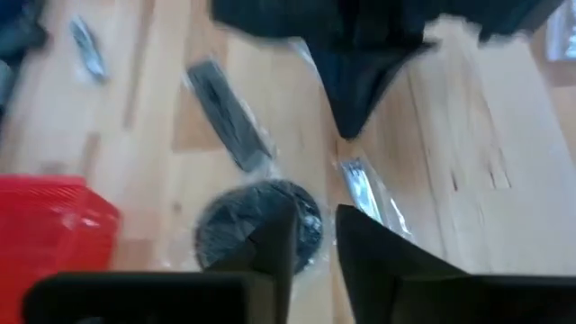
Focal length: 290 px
[INFO] the slim silvery packet @ (365, 194) to the spot at pixel (472, 99) dist: 0.117 m.
[INFO] the spot at pixel (428, 59) to the black stick packet @ (229, 113) dist: 0.180 m.
[INFO] the spot at pixel (137, 146) to the spot at pixel (108, 119) dist: 0.048 m.
[INFO] the spot at pixel (398, 175) to the spot at pixel (563, 55) dist: 0.166 m.
[INFO] the spot at pixel (137, 146) camera depth: 0.264 m.
[INFO] the slim silvery packet @ (365, 194) observed depth: 0.219 m.
